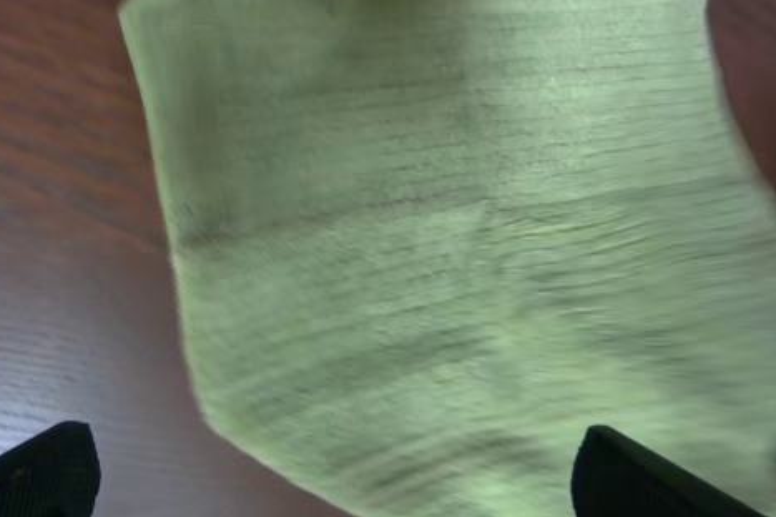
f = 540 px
Operator: If the hand keeps moving straight where it points, how far until the fingertips are level with the lime-green cloth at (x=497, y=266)?
A: 0.17 m B: 0.10 m
Robot: A
Operator: By how much, and which way, is the lime-green cloth off to the side of the gripper?
A: left: 0.08 m B: right: 0.08 m
Robot: B
